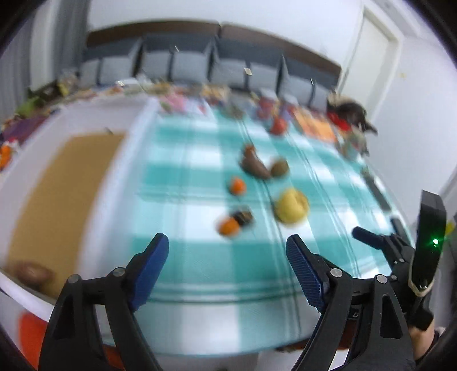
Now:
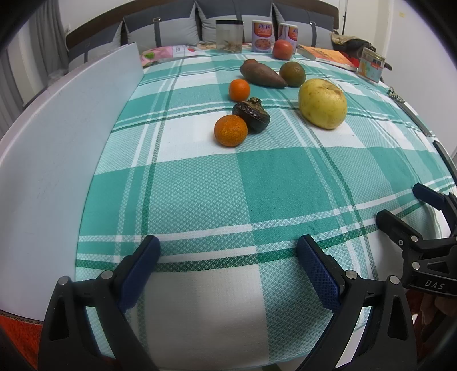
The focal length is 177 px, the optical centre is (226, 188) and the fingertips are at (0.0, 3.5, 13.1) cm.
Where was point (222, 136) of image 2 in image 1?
[223, 231]
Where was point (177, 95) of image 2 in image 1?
[189, 172]
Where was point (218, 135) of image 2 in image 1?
[219, 229]
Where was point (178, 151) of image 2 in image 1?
[192, 232]
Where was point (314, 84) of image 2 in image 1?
[289, 196]
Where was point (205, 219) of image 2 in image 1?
[209, 278]
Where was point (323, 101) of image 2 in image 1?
[290, 210]
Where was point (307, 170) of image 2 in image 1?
[269, 257]
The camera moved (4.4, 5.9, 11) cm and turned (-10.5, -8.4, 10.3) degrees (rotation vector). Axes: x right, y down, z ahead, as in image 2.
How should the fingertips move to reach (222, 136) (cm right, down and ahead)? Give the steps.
In image 1: (223, 231)
Lens distortion: small
Corrected for the turn = (223, 231) rotated by (10.5, 8.4, -10.3) degrees = (254, 196)
Disparity in y = 196 − 136 = 60 px
Pixels from centre = 196 − 188 = 8 px
Depth = (focal length × move down − pixels from centre × move ahead) / disparity = (177 × 5.9 − 8 × 11) / 60 = (1044.3 − 88) / 60 = 956.3 / 60 = 15.9 cm
Right of the camera ≈ -0.4 cm
Down from the camera ≈ -4.9 cm
Offset = (right, down, depth) − fingertips = (-0.4, -4.9, 15.9) − (0.0, 3.5, 13.1) = (-0.4, -8.4, 2.8) cm
Would closing now pinch that exact spot? no
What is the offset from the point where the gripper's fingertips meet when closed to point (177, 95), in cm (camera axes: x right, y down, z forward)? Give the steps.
In image 1: (189, 172)
Lens distortion: too large to triangulate
Estimated depth ≈ 24.2 cm
Right of the camera ≈ -7.6 cm
Down from the camera ≈ -14.7 cm
Offset = (right, down, depth) − fingertips = (-7.6, -14.7, 24.2) − (0.0, 3.5, 13.1) = (-7.6, -18.2, 11.1) cm
Would closing now pinch that exact spot? no
